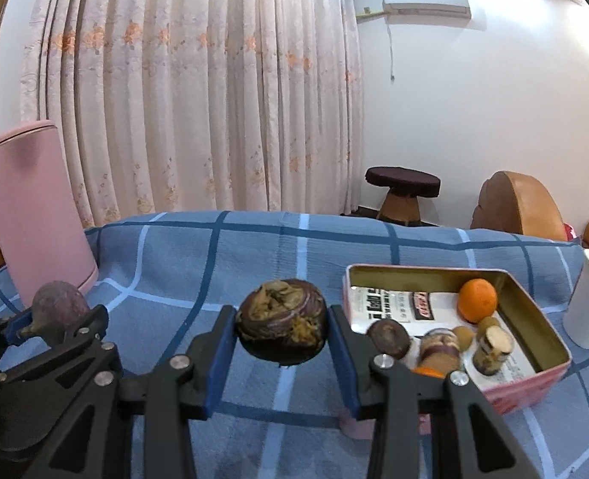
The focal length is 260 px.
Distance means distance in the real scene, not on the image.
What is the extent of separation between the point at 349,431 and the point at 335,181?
6.972ft

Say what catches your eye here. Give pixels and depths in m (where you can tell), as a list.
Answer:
- dark wrinkled fruit (282,323): 0.100 m
- pink tin (543,325)

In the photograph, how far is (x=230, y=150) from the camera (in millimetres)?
1237

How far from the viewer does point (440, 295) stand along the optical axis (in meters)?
0.251

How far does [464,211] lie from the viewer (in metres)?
2.088

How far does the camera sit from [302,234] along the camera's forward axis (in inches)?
11.66

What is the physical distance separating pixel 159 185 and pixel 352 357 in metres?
1.090

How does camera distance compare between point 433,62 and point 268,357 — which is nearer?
point 268,357

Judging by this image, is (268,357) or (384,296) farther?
(384,296)

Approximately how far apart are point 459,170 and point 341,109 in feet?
3.909

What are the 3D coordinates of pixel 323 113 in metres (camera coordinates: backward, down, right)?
(-1.821, -0.958, 0.226)

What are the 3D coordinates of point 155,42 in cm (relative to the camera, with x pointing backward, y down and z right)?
(-71.7, -80.9, -54.4)

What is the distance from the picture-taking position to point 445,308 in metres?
0.242

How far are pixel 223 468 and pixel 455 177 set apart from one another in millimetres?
2560

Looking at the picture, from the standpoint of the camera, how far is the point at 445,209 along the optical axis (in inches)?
86.62

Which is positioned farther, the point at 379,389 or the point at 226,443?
the point at 226,443

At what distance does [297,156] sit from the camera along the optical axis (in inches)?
64.50

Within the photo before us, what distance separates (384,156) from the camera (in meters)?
2.348
